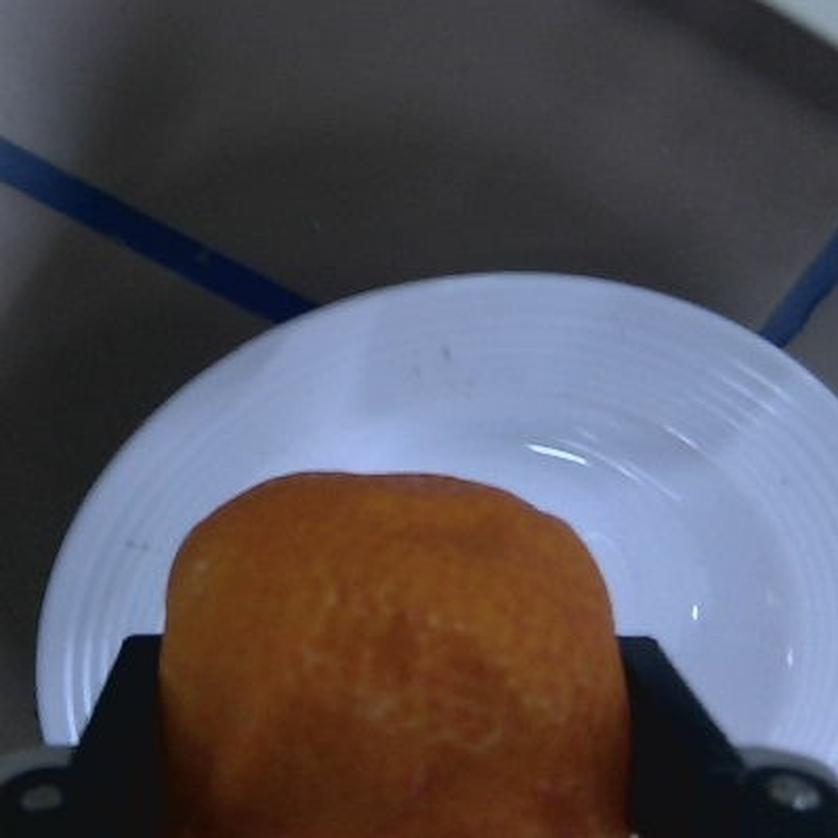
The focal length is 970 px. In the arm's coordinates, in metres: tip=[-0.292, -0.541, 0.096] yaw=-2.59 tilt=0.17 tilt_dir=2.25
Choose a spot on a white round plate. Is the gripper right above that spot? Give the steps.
White round plate: at (738, 511)
Spot straight below the gripper: (351, 475)
Error right in the picture ≈ 0.095 m
Error up in the picture ≈ -0.010 m
Picture right, in the arm's axes = (cos(yaw), sin(yaw)) = (cos(-2.59), sin(-2.59)) = (-0.852, -0.524)
Picture up, in the arm's axes = (-sin(yaw), cos(yaw)) = (0.524, -0.852)
Move = error right × picture right + error up × picture up = 0.095 × (-0.852, -0.524) + (-0.010) × (0.524, -0.852) = (-0.086, -0.041) m
Target = tip + move = (-0.292, -0.541) + (-0.086, -0.041) = (-0.378, -0.582) m
Length of the move = √((-0.086)² + (-0.041)²) = 0.095 m
Lined up (within 0.02 m)? 0.095 ≥ 0.02, so no
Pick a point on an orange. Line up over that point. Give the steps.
Orange: at (393, 654)
Spot straight below the gripper: (351, 475)
Error right in the picture ≈ -0.001 m
Error up in the picture ≈ 0.027 m, ignoring height (the point only appears below the landing spot because of the viewpoint)
Picture right, in the arm's axes = (cos(yaw), sin(yaw)) = (cos(-2.59), sin(-2.59)) = (-0.852, -0.524)
Picture up, in the arm's axes = (-sin(yaw), cos(yaw)) = (0.524, -0.852)
Move = error right × picture right + error up × picture up = -0.001 × (-0.852, -0.524) + 0.027 × (0.524, -0.852) = (0.015, -0.022) m
Target = tip + move = (-0.292, -0.541) + (0.015, -0.022) = (-0.277, -0.563) m
Length of the move = √(0.015² + (-0.022)²) = 0.027 m
Lined up before the move (within 0.02 m)? 0.027 ≥ 0.02, so no
